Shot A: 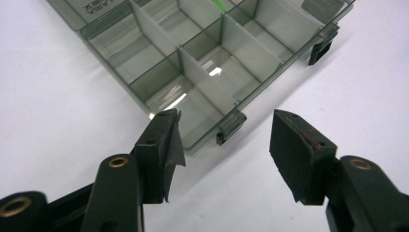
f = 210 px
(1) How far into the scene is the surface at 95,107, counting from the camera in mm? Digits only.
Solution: 188
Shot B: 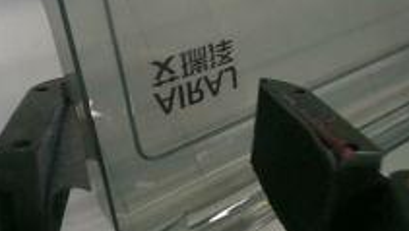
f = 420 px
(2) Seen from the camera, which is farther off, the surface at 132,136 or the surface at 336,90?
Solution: surface at 336,90
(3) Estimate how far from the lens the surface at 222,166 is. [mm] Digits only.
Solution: 158
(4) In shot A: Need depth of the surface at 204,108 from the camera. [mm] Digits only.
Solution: 188
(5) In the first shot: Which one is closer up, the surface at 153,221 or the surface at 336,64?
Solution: surface at 153,221
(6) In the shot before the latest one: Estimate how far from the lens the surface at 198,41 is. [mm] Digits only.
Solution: 172
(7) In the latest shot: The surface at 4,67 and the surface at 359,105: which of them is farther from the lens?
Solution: surface at 359,105
